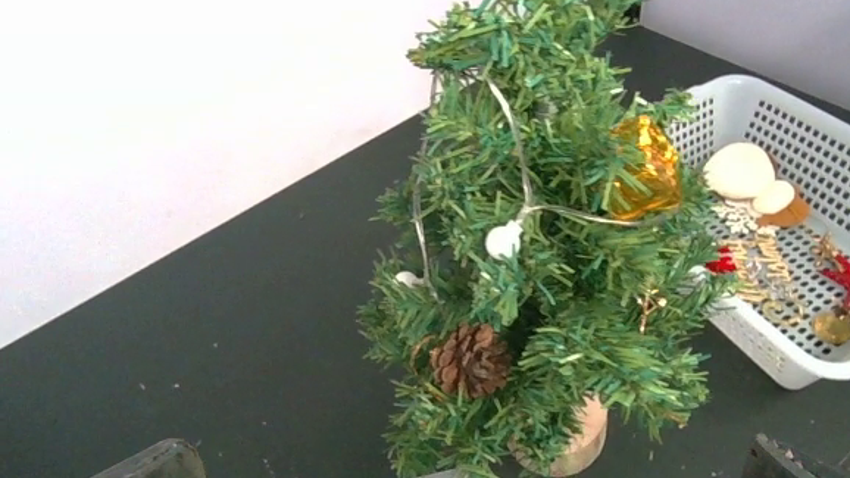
Question: Counting pixel rows from the top of the image, which of the pine cone or the small white bead at (503, 239) has the lower row index?
Answer: the small white bead

Question: If paint floods the photo upward from the bottom, does the pine cone stay clear of it longer than the small white bead at (503, 239)?
Answer: no

